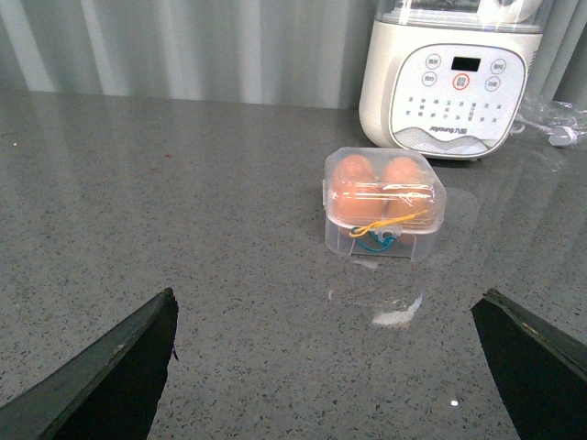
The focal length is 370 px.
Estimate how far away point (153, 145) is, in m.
0.522
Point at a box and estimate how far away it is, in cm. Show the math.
Position in the image: (383, 194)
Opposite edges: (322, 198), (444, 207)
Span in the image = √((444 − 322)² + (207 − 198)²) = 122 px
Real span ≈ 10.0 cm
Distance from the camera = focal length × real span / span in the image = 370 × 10.0 / 122 = 30.3 cm
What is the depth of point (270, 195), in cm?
40.4
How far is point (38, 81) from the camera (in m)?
0.737
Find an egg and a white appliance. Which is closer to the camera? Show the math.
Egg: at (355, 169), depth ≈ 32.9 cm
White appliance: at (449, 63), depth ≈ 41.8 cm
Comparison: 32.9 < 41.8
Answer: egg
